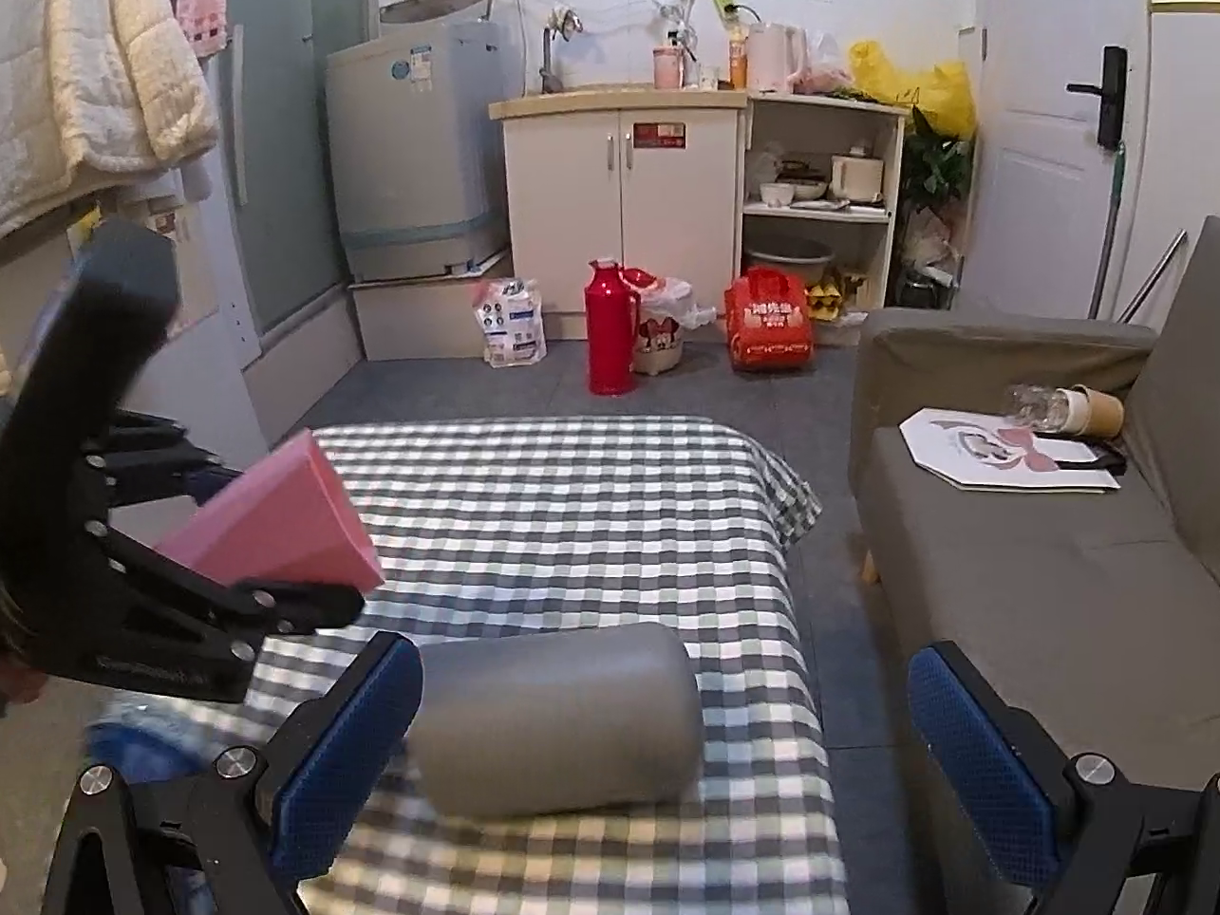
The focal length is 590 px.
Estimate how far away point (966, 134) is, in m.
1.48
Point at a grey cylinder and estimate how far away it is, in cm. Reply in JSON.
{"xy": [575, 718], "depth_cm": 18.1}
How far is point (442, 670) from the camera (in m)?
0.19
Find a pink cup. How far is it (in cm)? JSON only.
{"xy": [286, 524], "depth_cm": 16.4}
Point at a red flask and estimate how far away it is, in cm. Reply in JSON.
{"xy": [612, 306], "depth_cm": 142.3}
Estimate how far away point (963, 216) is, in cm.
171.6
